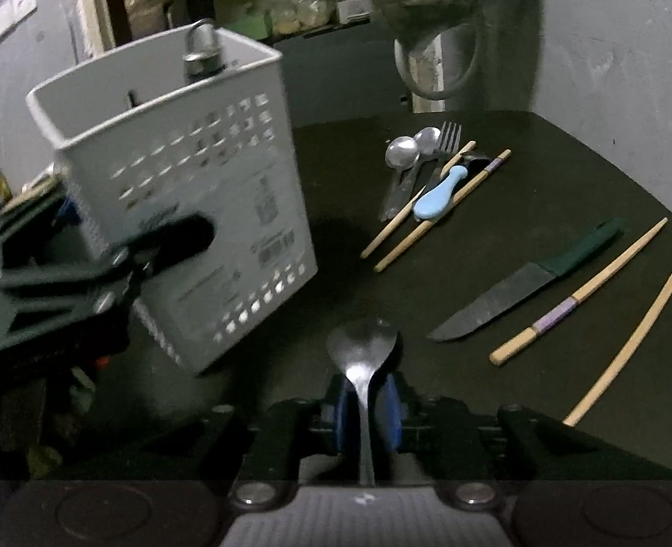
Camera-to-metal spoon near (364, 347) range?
17.5cm

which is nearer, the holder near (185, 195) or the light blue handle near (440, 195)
The holder

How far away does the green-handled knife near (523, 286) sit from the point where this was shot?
20.5cm

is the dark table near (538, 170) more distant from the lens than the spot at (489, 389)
Yes

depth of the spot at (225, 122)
15.7cm

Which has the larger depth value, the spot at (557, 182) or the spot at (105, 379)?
The spot at (557, 182)

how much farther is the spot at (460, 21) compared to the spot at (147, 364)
21.1cm

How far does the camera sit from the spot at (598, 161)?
33.7cm

